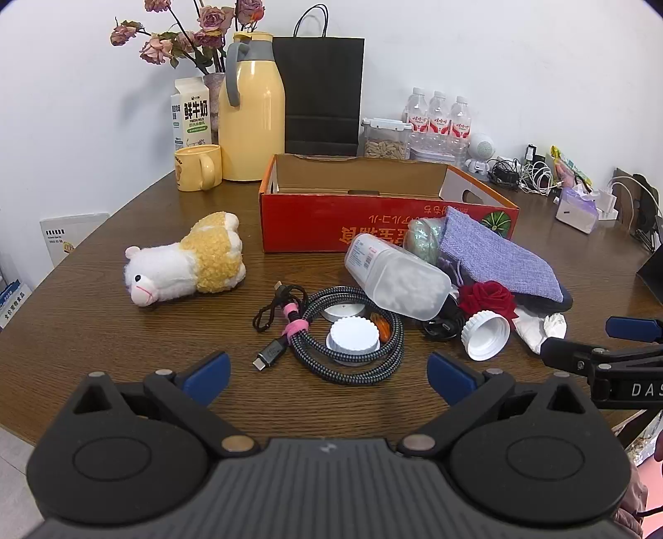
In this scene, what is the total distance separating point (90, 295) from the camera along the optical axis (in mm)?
265

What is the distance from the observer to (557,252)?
0.418m

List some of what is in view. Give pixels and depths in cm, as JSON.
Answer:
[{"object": "milk carton", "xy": [192, 114], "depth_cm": 56.4}]

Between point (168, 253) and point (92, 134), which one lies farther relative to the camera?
point (92, 134)

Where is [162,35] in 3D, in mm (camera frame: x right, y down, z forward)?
(-375, -541, 457)

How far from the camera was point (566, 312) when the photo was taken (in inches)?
11.19

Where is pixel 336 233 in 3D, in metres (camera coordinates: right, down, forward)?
(0.007, -0.048, 0.340)

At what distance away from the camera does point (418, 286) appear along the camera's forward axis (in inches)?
9.06

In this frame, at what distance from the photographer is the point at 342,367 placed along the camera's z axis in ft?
0.723

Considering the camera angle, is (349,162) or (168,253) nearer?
(168,253)

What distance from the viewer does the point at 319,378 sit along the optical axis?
212mm

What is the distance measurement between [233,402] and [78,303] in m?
0.222

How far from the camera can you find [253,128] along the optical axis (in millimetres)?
531

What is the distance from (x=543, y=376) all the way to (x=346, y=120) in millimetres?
643

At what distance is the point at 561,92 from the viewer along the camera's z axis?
25.73 inches

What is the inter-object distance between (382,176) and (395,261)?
0.354 m

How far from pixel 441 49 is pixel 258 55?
0.505 metres

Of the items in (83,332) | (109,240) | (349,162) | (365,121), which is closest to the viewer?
(83,332)
